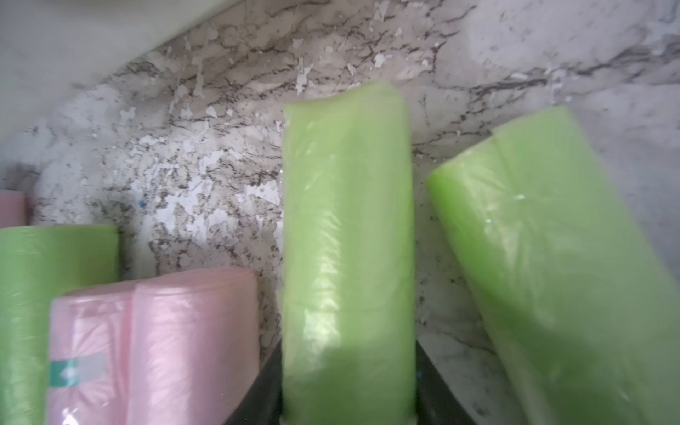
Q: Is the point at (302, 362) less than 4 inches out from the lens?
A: yep
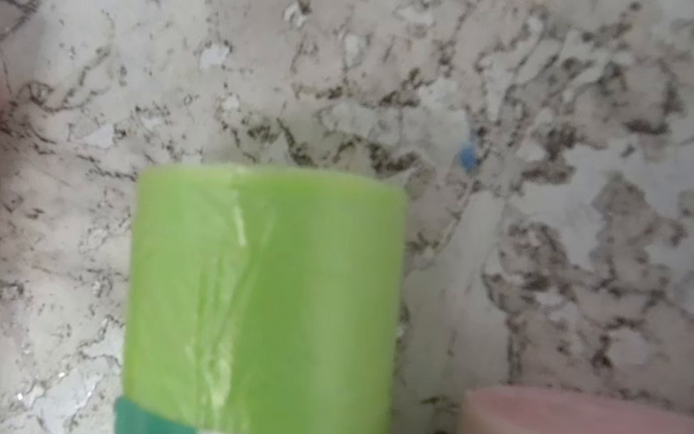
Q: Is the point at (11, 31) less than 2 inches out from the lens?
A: nope
